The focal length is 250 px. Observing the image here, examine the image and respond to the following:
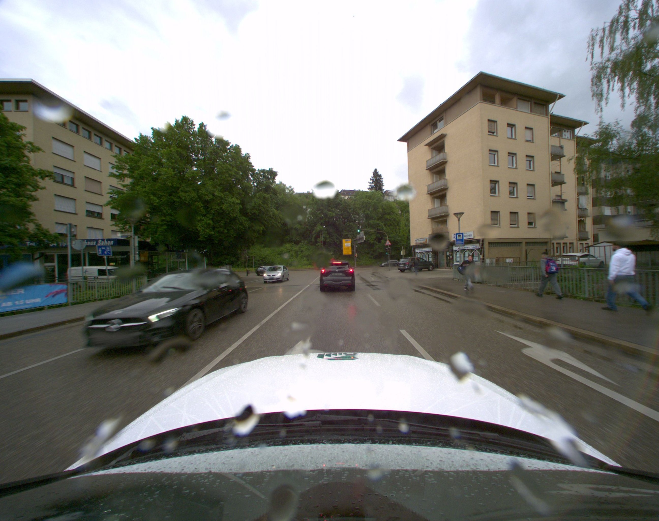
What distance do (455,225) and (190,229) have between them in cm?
2740

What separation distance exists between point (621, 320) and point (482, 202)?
19895 mm

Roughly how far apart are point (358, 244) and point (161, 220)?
45914 mm

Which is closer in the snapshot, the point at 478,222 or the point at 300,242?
the point at 478,222

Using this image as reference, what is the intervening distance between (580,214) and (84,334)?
45453 millimetres

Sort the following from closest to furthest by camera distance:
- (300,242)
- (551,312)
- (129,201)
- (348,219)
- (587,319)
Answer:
1. (587,319)
2. (551,312)
3. (129,201)
4. (348,219)
5. (300,242)

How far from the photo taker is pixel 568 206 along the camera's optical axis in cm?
3062

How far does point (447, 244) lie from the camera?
2704 centimetres

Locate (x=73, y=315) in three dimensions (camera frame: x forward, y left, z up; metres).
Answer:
(8.10, 8.56, -1.84)

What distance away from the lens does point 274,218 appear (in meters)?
24.9

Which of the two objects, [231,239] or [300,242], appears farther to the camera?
[300,242]

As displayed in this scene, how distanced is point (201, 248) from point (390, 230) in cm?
5040

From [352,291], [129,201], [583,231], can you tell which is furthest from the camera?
[583,231]

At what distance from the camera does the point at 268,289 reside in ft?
47.7

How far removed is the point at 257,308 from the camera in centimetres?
839

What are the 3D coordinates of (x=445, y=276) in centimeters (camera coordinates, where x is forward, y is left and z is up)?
(1888, -849, -133)

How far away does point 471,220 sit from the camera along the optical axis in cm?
2403

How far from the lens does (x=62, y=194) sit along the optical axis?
2475 centimetres

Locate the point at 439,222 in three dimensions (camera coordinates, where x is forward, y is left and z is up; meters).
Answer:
(29.23, -12.50, 4.29)

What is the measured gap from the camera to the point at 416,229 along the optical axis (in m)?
31.9

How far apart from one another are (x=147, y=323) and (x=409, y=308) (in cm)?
676

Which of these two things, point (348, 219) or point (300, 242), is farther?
point (300, 242)

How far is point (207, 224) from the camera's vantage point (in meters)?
21.7
